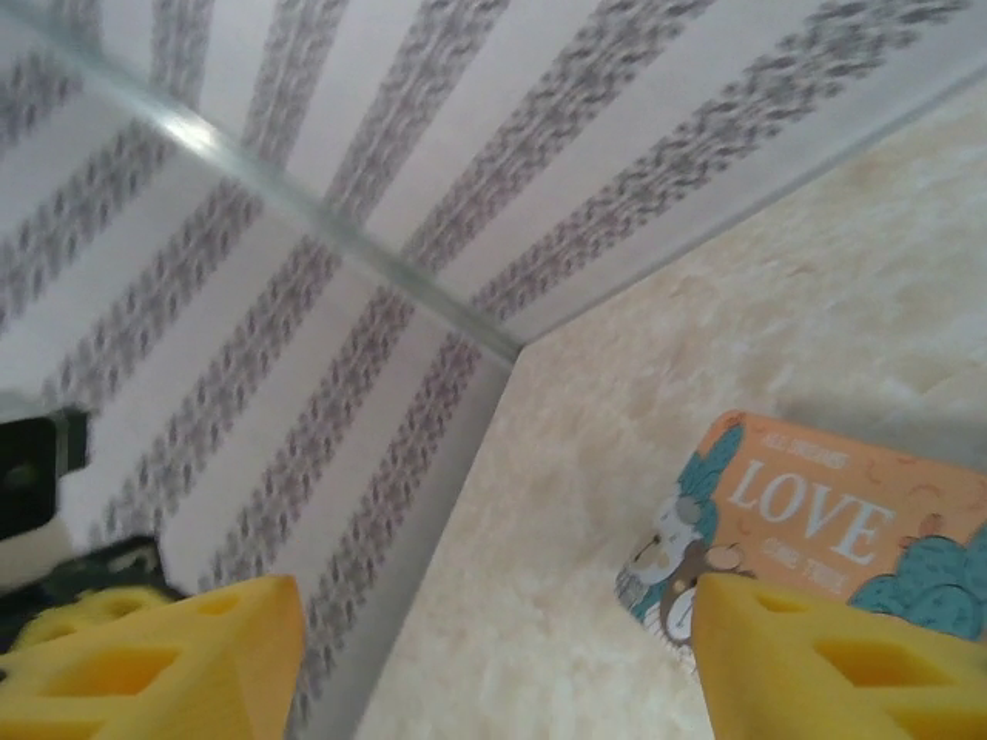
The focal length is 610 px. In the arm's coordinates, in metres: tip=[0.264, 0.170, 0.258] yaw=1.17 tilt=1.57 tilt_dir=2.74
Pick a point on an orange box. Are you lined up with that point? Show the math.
Orange box: pixel (841, 517)
Going straight down, the gripper lands: below the image
Gap right in the image ≈ 0.014 m
Gap up in the image ≈ 0.133 m
Image right, in the arm's axes = (cos(yaw), sin(yaw)) = (cos(1.17), sin(1.17)) = (0.390, 0.921)
Image up, in the arm's axes = (-sin(yaw), cos(yaw)) = (-0.921, 0.390)
Move = gap right × image right + gap up × image up = 0.014 × (0.390, 0.921) + 0.133 × (-0.921, 0.390) = (-0.117, 0.065) m
Target = tip + move = (0.264, 0.170) + (-0.117, 0.065) = (0.147, 0.235) m
Length of the move = √((-0.117)² + 0.065²) = 0.134 m
Lined up (within 0.02 m)? 0.134 ≥ 0.02, so no
